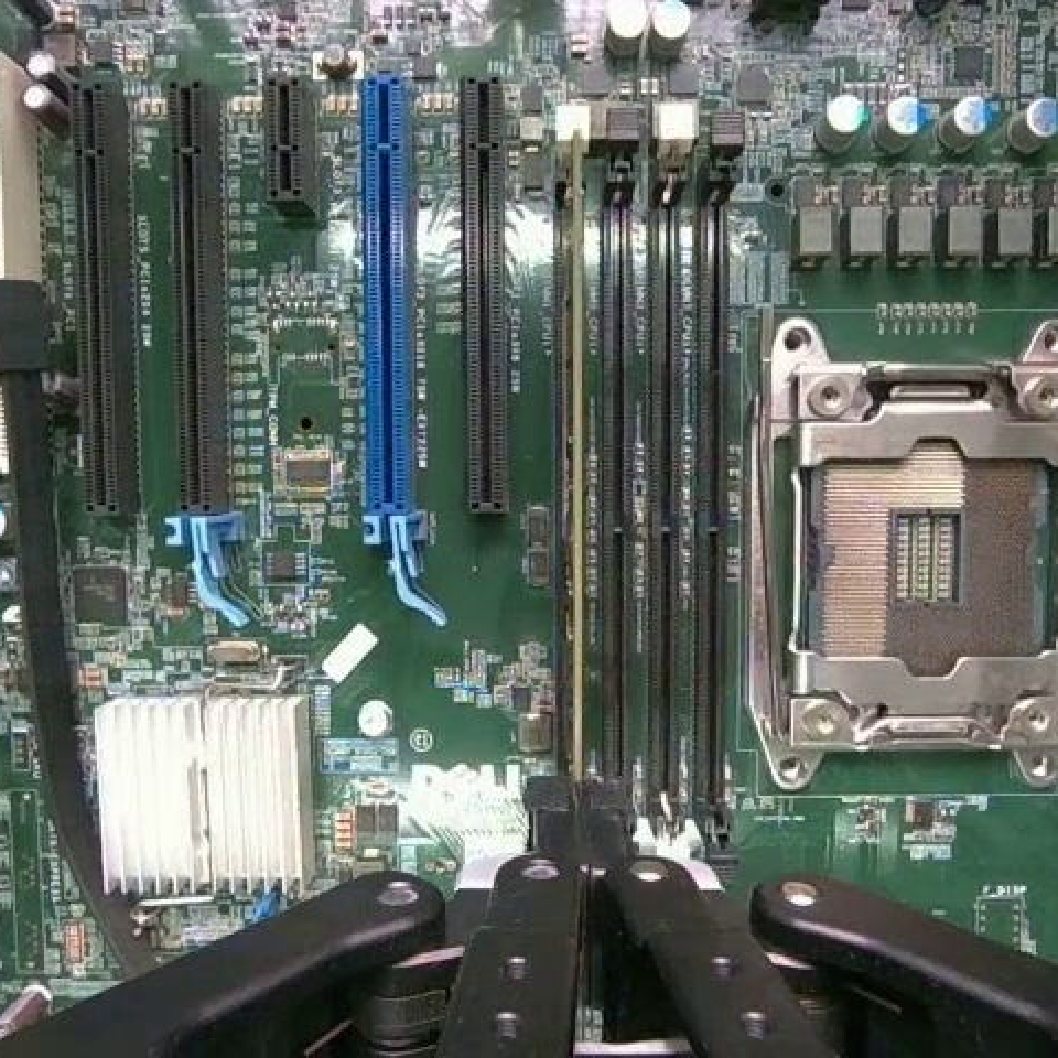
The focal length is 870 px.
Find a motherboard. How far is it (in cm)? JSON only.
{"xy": [574, 386], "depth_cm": 18.5}
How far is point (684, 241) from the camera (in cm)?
18.5
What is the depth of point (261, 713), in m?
0.19
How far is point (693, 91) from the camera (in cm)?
18.4
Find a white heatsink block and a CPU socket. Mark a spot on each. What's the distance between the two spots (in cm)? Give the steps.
White heatsink block: at (203, 772), depth ~ 18.6 cm
CPU socket: at (922, 497), depth ~ 18.7 cm
Difference across the image ~ 16.6 cm
Depth difference = 18.7 - 18.6 = 0.1 cm
Straight-line distance = sqrt(difference across the image**2 + depth difference**2) = sqrt(16.6**2 + 0.1**2) = 16.6 cm
